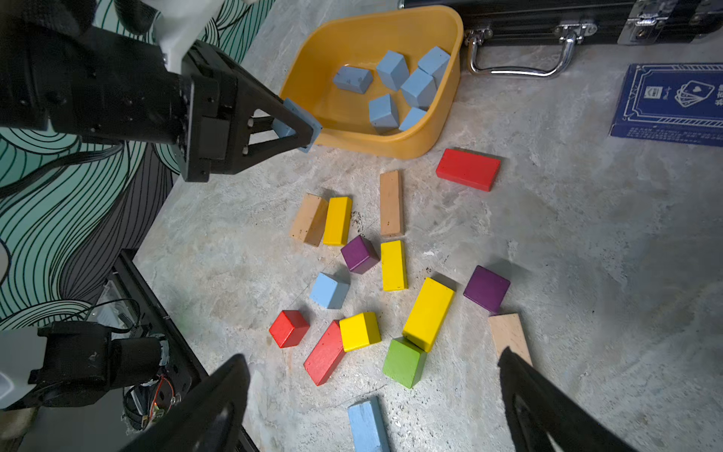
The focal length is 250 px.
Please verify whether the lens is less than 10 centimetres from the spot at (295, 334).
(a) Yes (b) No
(b) No
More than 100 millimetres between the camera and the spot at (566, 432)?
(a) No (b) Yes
(a) No
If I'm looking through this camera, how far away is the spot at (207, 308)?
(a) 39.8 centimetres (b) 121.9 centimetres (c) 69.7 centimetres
(a) 39.8 centimetres
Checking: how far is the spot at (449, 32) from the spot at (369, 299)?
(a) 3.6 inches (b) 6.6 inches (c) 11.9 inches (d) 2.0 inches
(c) 11.9 inches
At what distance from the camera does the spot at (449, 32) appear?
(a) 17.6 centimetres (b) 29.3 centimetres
(b) 29.3 centimetres
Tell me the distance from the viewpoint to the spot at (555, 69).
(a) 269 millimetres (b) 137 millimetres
(a) 269 millimetres
